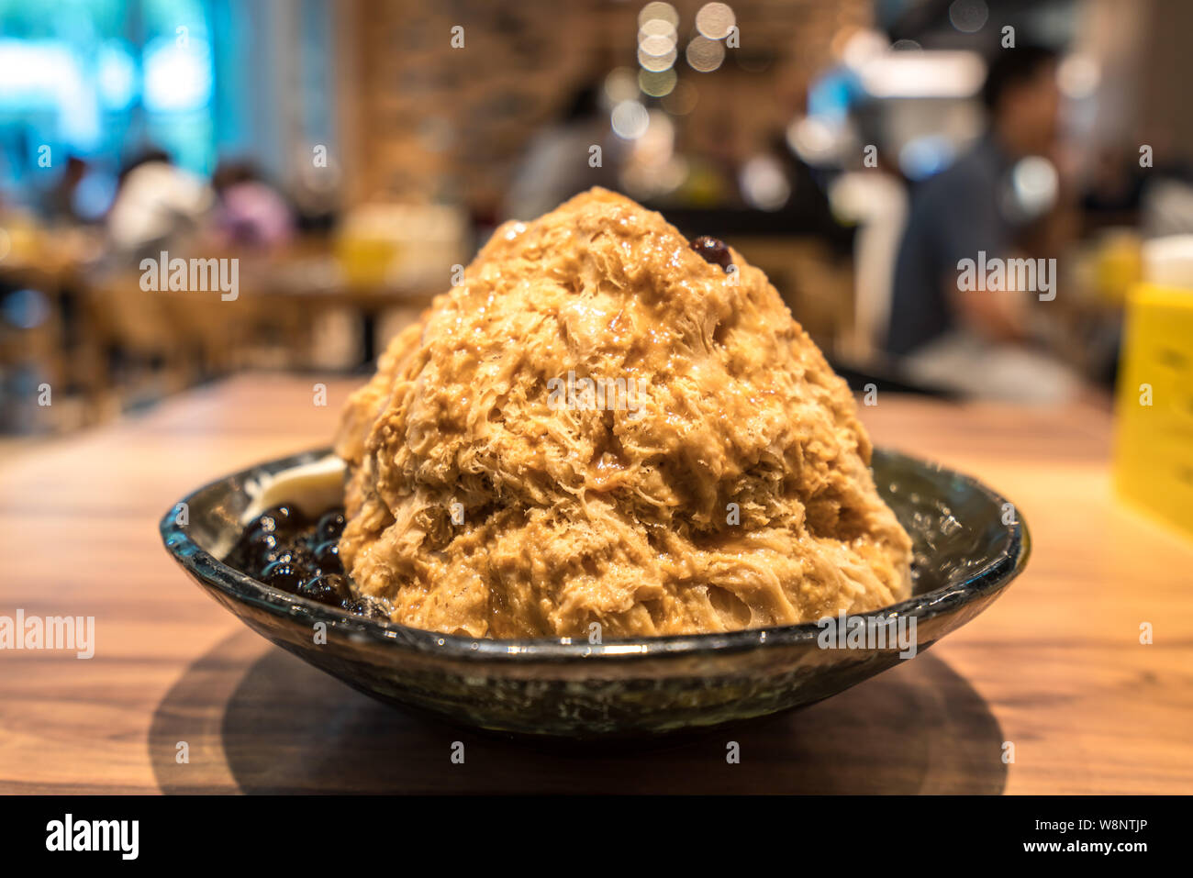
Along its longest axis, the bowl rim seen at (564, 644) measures 8 in.
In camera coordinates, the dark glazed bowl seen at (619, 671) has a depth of 12 in.
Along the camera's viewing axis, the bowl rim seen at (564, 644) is 12 in out.
